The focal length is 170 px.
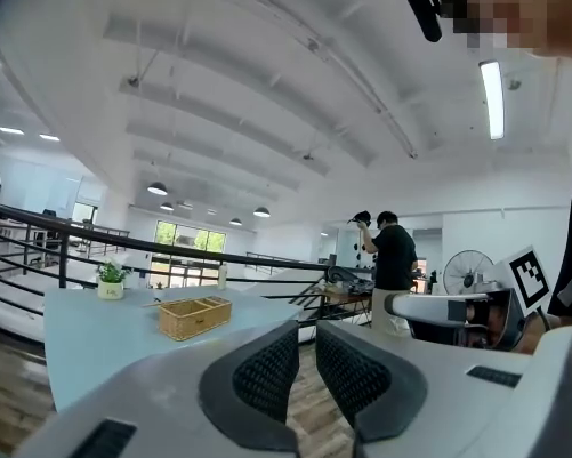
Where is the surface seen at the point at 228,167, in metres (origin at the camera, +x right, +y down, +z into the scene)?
(-1.853, -1.981, 5.369)

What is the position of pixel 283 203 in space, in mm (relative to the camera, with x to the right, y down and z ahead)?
(-97, -993, 6797)

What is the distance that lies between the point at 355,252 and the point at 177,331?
5.902m

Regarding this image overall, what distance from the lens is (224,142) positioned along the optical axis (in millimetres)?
4297

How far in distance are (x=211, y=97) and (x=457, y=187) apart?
4.931m

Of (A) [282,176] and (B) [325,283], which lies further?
(A) [282,176]

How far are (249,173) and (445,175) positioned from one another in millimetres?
5065

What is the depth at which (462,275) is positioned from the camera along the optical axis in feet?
5.358

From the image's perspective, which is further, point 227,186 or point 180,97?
point 227,186

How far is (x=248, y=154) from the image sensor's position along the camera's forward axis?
4.782 meters

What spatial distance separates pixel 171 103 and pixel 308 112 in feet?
9.204

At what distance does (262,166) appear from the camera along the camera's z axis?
5.337 m

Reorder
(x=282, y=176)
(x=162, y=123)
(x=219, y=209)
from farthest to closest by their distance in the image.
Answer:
(x=219, y=209) > (x=282, y=176) > (x=162, y=123)

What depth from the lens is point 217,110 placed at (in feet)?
10.749

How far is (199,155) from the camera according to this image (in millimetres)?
4824

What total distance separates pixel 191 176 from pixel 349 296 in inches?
245.06

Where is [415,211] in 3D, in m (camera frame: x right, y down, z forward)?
(2.495, -0.361, 2.824)

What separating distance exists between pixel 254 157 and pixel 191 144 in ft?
5.916

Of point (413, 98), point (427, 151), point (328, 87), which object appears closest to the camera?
point (413, 98)

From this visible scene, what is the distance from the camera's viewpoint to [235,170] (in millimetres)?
5517

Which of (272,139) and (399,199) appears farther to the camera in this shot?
(272,139)

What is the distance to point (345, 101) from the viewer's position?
2.455 metres

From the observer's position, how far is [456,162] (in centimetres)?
221.5
